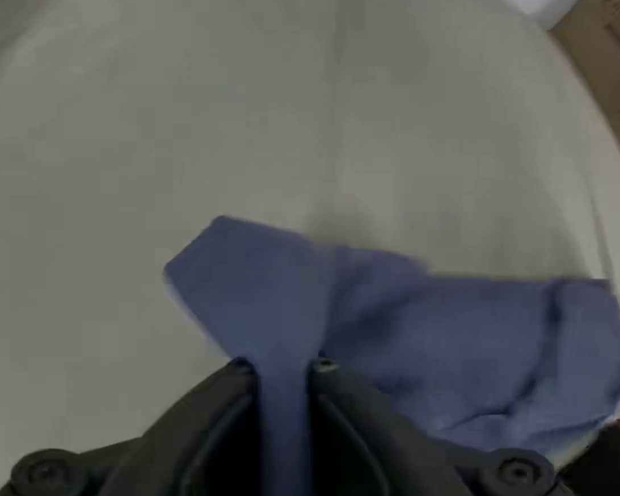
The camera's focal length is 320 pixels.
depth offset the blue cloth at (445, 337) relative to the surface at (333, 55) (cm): -6.9
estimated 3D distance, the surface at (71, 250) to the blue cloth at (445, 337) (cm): 25.0
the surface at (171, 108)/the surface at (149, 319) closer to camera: surface at (149, 319)
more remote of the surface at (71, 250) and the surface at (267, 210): surface at (267, 210)
